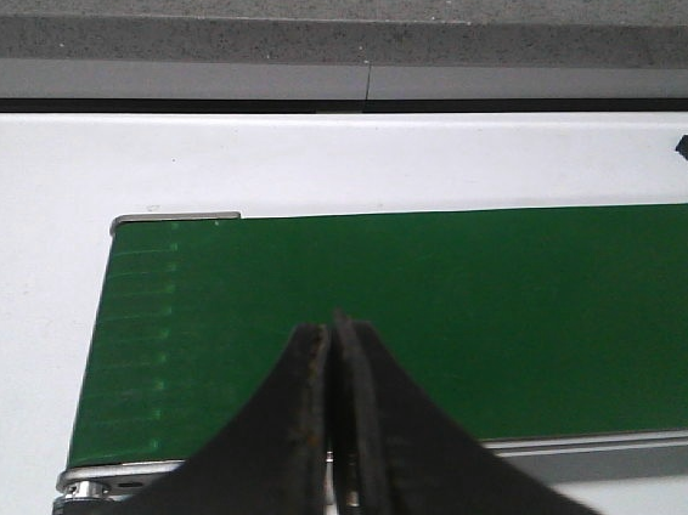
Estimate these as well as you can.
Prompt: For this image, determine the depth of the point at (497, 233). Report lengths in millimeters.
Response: 380 millimeters

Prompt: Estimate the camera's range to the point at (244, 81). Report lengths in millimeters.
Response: 519 millimeters

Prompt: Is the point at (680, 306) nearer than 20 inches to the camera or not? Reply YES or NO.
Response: YES

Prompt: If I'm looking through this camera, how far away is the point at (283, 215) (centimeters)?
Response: 47 centimeters

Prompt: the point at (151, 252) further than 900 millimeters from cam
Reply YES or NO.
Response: NO

